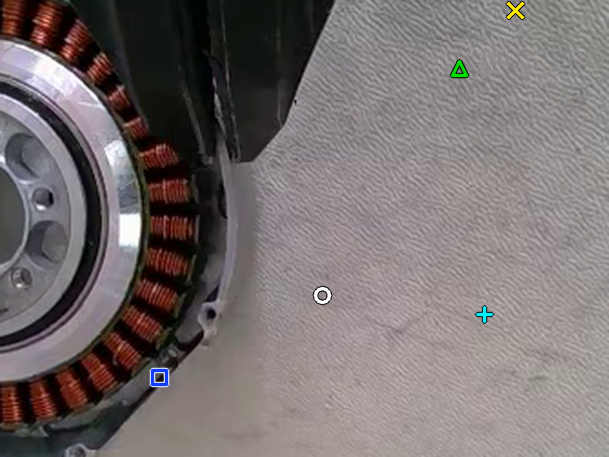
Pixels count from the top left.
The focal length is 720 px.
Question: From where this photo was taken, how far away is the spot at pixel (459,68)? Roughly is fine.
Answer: 11 cm.

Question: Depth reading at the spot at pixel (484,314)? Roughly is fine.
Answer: 12 cm.

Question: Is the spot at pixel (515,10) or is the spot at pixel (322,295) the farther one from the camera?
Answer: The spot at pixel (322,295).

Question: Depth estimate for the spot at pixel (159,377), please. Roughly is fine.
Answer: 12 cm.

